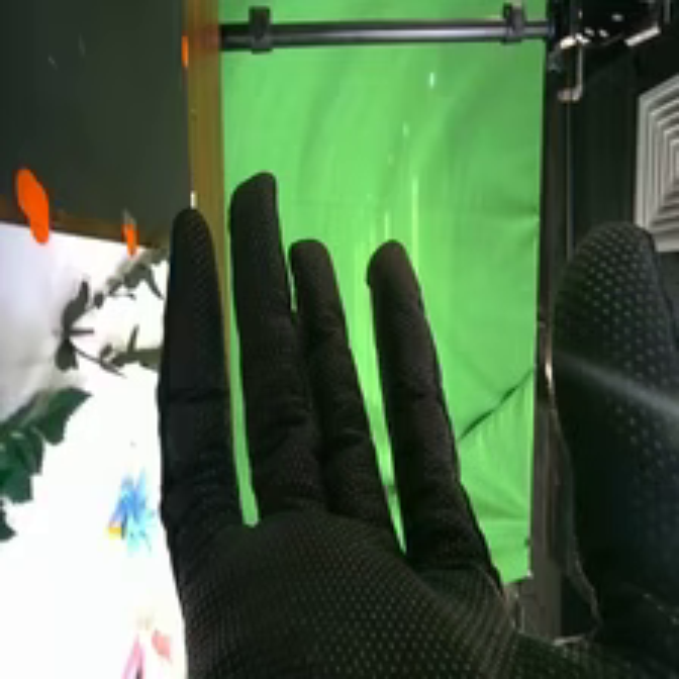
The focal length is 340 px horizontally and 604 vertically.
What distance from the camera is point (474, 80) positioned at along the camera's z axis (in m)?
1.286

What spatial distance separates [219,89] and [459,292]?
103.2cm

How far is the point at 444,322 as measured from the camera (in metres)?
1.260

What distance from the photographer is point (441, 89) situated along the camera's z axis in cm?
128.6

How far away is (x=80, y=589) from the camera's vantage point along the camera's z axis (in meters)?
0.198

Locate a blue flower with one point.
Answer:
(134,513)

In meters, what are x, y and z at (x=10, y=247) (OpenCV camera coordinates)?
(-0.152, -0.023, 0.155)

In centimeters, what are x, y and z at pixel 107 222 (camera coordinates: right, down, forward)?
(-14.9, -4.1, 21.5)

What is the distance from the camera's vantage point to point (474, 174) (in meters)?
1.272

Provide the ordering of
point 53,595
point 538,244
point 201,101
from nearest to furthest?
point 53,595
point 201,101
point 538,244

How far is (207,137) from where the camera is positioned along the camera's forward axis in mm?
374

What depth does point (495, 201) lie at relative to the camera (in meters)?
1.265

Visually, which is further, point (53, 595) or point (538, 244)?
point (538, 244)

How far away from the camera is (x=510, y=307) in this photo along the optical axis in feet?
4.092

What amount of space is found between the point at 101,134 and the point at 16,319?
0.083 meters

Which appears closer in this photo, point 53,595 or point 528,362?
point 53,595

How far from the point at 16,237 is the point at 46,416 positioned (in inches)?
2.04

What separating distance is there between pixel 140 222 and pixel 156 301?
0.120ft
